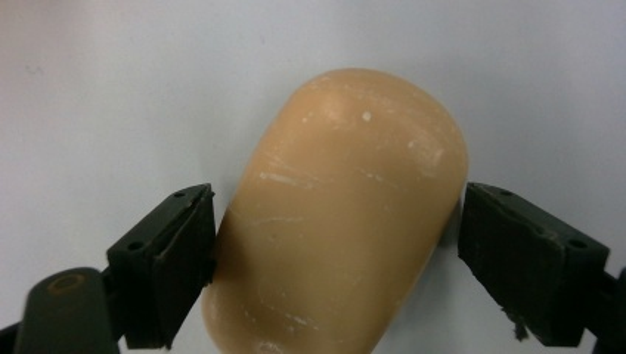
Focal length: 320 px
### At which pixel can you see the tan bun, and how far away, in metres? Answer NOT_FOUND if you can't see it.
(335, 214), 0.092 meters

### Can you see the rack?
no

